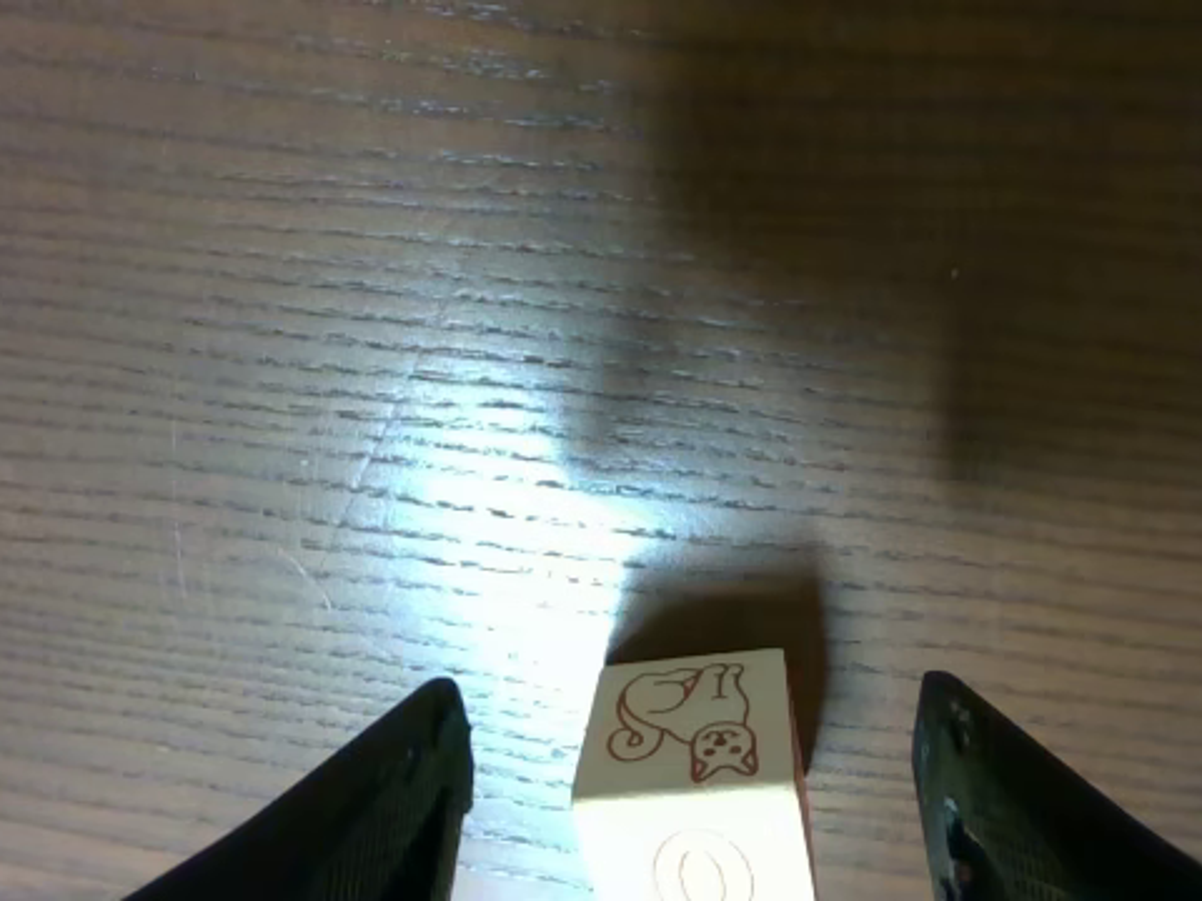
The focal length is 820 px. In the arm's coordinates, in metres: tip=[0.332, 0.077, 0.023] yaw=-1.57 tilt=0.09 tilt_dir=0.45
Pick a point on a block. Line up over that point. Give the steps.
Block: pixel (687, 787)
Going straight down, the gripper lands at: (685, 594)
Offset right in the picture: about 0.002 m
Offset up in the picture: about -0.011 m
Picture right, in the arm's axes = (cos(yaw), sin(yaw)) = (cos(-1.57), sin(-1.57)) = (0.001, -1.000)
Picture up, in the arm's axes = (-sin(yaw), cos(yaw)) = (1.000, 0.001)
Move = offset right * picture right + offset up * picture up = 0.002 * (0.001, -1.000) + (-0.011) * (1.000, 0.001) = (-0.011, -0.002) m
New position = tip + move = (0.332, 0.077) + (-0.011, -0.002) = (0.321, 0.075) m
Length of the move = sqrt((-0.011)^2 + (-0.002)^2) = 0.011 m
Already lined up (within 0.02 m)? 0.011 < 0.02, so yes
